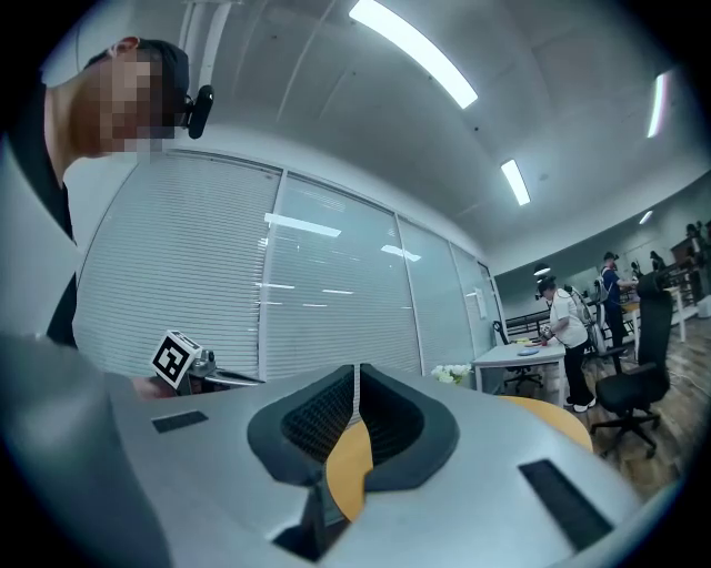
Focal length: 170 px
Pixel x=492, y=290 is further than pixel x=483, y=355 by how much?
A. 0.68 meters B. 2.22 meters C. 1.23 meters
C
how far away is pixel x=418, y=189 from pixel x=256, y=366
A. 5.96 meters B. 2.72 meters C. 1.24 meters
B
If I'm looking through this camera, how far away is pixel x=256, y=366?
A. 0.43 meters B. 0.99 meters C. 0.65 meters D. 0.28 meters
C
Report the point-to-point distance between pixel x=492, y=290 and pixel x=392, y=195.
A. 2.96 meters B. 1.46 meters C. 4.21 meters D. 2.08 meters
A
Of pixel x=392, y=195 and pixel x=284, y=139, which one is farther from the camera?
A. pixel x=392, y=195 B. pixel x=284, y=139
A
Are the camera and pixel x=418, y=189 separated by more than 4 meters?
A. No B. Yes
A
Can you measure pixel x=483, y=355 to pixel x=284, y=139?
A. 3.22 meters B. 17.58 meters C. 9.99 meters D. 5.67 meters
A
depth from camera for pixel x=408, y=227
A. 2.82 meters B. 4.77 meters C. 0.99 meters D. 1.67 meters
D
